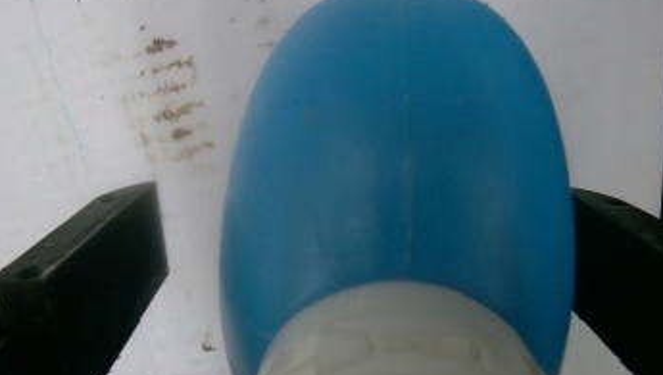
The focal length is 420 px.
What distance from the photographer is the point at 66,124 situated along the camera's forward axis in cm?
22.1

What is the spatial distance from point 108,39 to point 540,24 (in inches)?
8.26

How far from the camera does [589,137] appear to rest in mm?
208

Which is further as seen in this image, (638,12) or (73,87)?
(73,87)

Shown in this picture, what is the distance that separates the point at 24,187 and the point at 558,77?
29.3 centimetres

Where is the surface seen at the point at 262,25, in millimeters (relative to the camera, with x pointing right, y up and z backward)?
(-34, 78, -201)

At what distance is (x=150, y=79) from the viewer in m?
0.212

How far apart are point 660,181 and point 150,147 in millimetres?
262

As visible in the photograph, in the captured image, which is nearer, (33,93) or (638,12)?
(638,12)

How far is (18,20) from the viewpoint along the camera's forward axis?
0.677ft

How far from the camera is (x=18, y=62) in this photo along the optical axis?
213mm

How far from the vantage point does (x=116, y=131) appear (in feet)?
0.726

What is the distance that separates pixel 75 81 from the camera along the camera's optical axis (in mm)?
214

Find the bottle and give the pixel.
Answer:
(400,177)

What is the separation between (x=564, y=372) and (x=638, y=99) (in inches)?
6.21

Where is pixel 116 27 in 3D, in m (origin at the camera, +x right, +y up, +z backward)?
(-0.109, 0.081, -0.205)

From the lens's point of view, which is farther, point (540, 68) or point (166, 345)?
point (166, 345)

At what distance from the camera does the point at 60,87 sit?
216 millimetres
